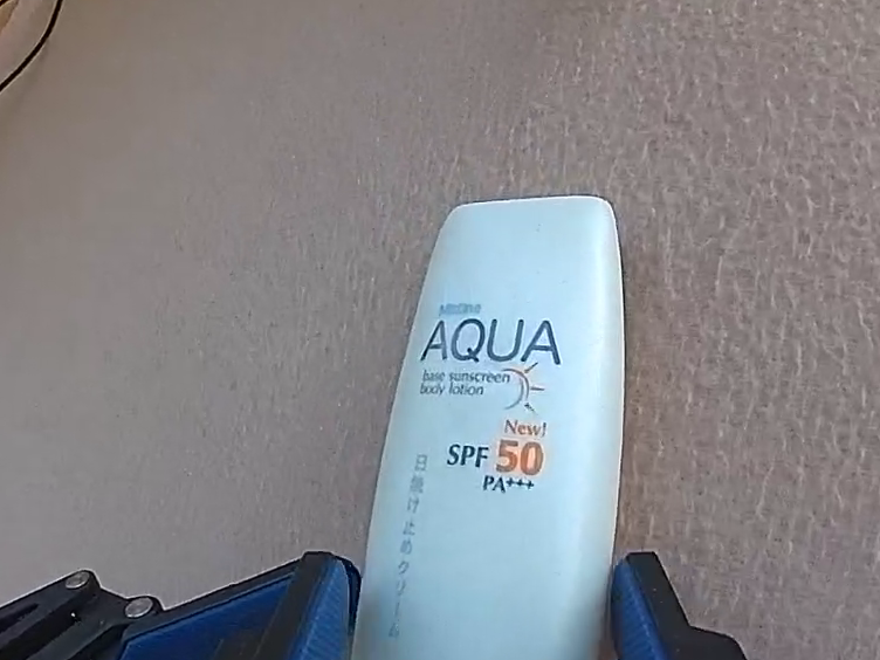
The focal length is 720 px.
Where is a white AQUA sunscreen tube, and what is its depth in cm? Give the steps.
Location: (502, 458)
Edges: (367, 552), (606, 583)
Size in pixels = √((606 − 367)² + (583 − 552)²) = 241 px
Real size ≈ 4.3 cm
Distance = focal length × real size / size in pixels = 720 × 4.3 / 241 = 12.8 cm
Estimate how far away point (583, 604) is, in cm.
11.5
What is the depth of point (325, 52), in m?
0.213
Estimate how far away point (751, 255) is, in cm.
13.2
